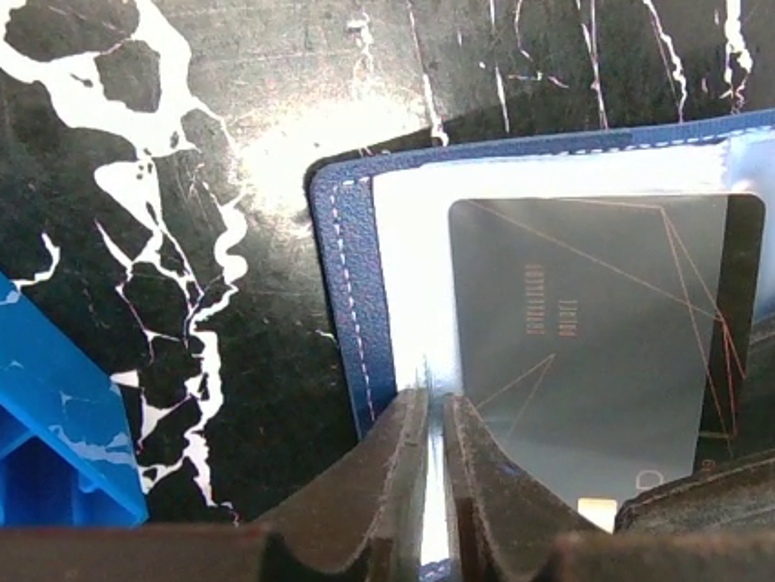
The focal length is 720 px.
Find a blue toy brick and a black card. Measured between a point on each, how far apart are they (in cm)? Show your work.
Blue toy brick: at (26, 416), depth: about 7.7 cm
Black card: at (606, 309), depth: about 14.0 cm
Offset in the image plane: about 7.9 cm
Depth offset = 14.0 - 7.7 = 6.3 cm
Distance = sqrt(offset in the image plane^2 + depth offset^2) = sqrt(7.9^2 + 6.3^2) = 10.1 cm
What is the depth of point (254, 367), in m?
0.13
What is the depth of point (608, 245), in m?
0.13
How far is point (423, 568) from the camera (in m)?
0.17
